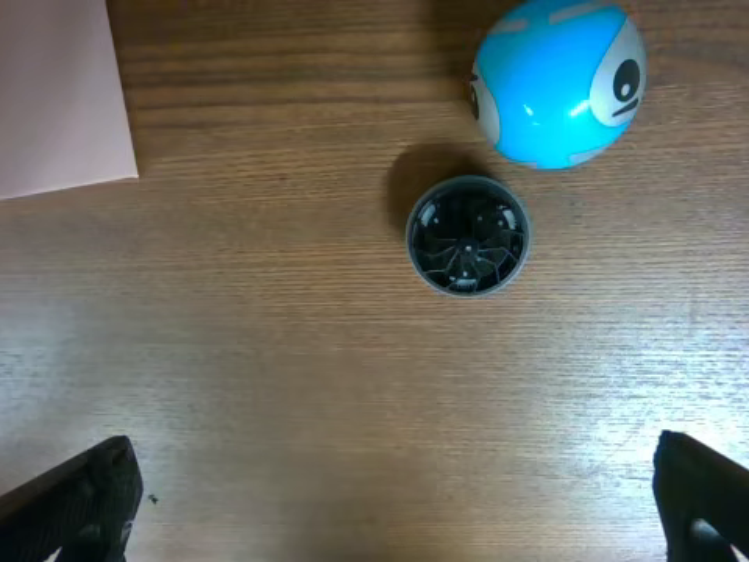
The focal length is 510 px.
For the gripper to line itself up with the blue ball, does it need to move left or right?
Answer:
right
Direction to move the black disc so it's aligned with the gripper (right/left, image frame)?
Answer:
left
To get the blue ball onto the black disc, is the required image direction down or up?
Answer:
down
